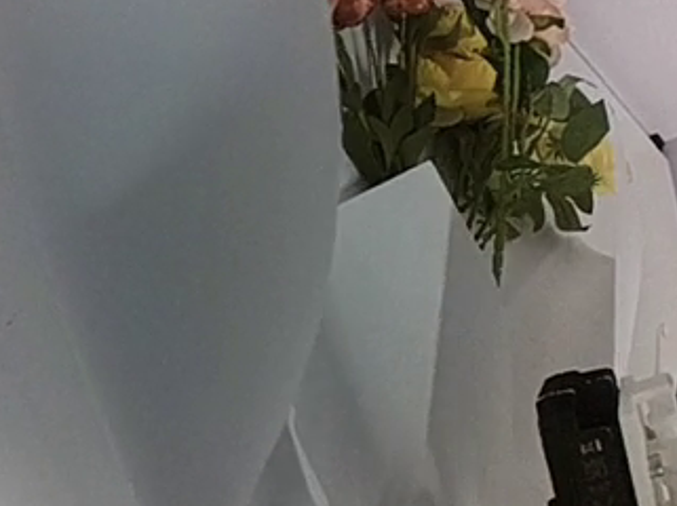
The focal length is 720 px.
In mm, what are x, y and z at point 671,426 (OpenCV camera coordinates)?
(100, 52, 197)

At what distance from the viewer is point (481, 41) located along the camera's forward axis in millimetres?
418

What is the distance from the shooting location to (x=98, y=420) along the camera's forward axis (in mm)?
218

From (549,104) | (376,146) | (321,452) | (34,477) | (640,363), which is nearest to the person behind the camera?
(34,477)

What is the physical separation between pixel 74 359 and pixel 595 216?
0.52 m

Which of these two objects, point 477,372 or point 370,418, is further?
point 477,372

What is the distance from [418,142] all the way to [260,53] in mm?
249

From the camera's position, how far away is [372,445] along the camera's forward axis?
0.996 feet

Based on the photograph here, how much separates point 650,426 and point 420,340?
6.27 inches

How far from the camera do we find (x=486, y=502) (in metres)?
0.36

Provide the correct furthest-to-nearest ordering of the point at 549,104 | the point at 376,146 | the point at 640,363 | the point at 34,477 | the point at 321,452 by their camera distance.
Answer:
the point at 640,363 → the point at 549,104 → the point at 376,146 → the point at 321,452 → the point at 34,477

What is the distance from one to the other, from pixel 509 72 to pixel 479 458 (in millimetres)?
225

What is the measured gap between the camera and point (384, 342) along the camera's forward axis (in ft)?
1.06

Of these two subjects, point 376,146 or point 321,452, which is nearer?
point 321,452

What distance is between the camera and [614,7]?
729 mm

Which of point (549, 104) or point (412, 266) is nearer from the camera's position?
point (412, 266)

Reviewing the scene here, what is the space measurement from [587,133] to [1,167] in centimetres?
38.9

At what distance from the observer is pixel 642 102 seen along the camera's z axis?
0.89 meters

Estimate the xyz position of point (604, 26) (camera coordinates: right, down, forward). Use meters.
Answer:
(0.310, -0.251, 0.759)

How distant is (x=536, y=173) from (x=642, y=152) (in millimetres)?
449

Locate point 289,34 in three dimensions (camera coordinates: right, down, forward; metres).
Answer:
(-0.008, -0.038, 0.120)

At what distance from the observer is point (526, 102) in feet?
1.41

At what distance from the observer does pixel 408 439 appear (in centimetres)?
32.3
